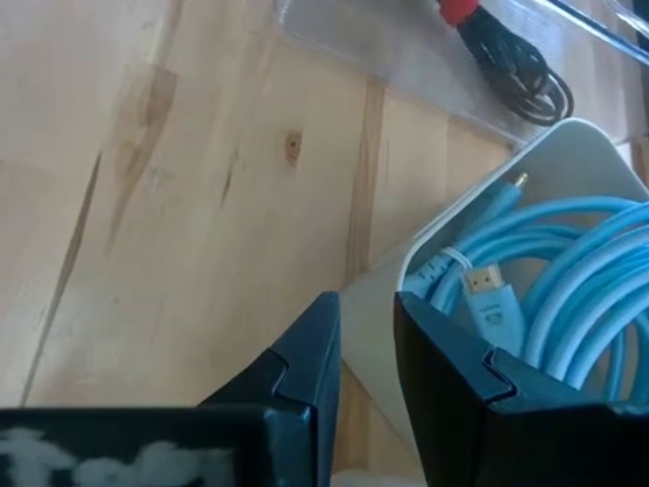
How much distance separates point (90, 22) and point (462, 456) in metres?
0.233

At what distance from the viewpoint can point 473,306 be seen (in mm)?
182

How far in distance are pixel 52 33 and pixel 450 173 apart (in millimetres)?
210

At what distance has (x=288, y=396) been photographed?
0.061m

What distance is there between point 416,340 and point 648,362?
0.577ft

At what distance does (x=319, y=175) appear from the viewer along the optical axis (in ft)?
0.748

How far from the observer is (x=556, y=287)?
6.63 inches

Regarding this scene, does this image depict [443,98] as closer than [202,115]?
No

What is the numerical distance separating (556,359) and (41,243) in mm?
204

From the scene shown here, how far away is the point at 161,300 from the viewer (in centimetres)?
18.8

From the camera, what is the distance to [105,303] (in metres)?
0.181

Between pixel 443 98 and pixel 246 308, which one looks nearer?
pixel 246 308

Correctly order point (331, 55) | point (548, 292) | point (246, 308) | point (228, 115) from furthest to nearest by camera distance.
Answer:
point (331, 55)
point (228, 115)
point (246, 308)
point (548, 292)

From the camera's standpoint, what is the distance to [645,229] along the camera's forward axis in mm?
159

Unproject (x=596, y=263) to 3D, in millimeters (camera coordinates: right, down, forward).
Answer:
(101, 8, 162)

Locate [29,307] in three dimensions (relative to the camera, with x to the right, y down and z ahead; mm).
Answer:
(-113, 24, 171)

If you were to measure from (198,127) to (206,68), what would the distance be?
0.033 metres

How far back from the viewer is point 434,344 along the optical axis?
8.0cm

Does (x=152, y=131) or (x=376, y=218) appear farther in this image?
(x=376, y=218)

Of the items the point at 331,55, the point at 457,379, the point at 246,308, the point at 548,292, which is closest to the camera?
the point at 457,379

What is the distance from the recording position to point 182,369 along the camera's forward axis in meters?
0.184

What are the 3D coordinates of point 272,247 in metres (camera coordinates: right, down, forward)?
(-0.024, 0.002, 0.210)

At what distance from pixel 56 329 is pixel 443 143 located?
21.6 cm
